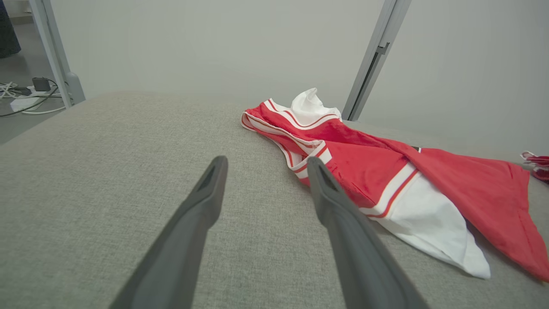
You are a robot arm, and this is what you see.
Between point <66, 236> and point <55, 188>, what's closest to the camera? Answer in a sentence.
Point <66, 236> is nearer the lens.
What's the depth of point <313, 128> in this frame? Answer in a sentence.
It's about 308mm away.
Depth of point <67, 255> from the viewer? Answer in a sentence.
It's roughly 150mm from the lens.
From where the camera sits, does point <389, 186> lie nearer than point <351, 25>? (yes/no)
yes
